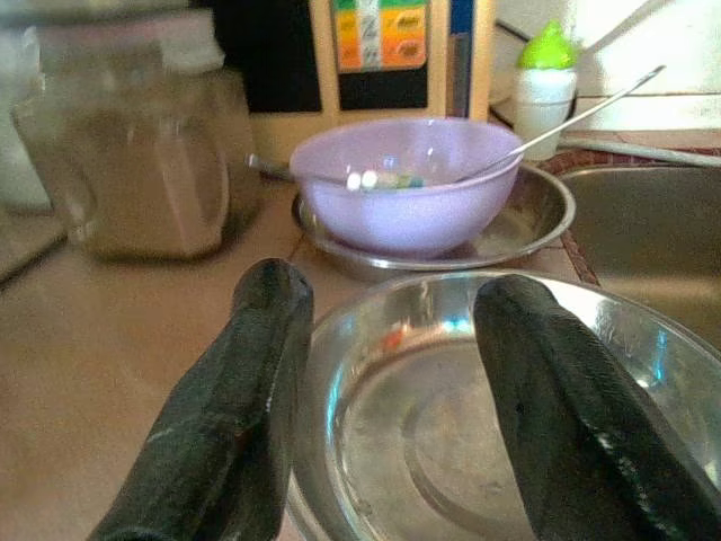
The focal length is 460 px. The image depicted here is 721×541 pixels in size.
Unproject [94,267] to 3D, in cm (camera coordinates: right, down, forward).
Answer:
(-19.1, -0.1, 32.0)

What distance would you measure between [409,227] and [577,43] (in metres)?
0.367

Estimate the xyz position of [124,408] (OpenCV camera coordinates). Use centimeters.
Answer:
(-11.1, 6.4, 21.0)

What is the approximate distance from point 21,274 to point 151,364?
0.164m

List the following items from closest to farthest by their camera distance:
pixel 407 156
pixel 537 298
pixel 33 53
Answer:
1. pixel 537 298
2. pixel 33 53
3. pixel 407 156

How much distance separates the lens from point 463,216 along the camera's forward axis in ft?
0.793

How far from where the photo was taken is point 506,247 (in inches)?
11.32

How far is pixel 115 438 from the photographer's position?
19.5 centimetres

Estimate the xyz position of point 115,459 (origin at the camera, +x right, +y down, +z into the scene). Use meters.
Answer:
(-0.103, 0.078, 0.187)

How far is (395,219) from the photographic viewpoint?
23.3 cm

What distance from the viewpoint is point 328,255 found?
0.907 ft

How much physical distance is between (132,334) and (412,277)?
0.529 ft

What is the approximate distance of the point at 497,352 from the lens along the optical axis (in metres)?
0.092

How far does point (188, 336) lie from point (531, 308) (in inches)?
8.44

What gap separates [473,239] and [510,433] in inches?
8.59

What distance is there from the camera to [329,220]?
0.256 meters

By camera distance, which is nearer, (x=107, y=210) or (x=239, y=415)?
(x=239, y=415)

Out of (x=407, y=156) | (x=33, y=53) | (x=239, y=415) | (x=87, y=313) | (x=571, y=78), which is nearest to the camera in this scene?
(x=239, y=415)

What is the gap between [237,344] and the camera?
0.226 ft

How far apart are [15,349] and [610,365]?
294 millimetres

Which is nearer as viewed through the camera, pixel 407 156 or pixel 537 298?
pixel 537 298

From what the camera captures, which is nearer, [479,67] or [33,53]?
[33,53]

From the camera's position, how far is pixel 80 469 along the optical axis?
0.184 meters
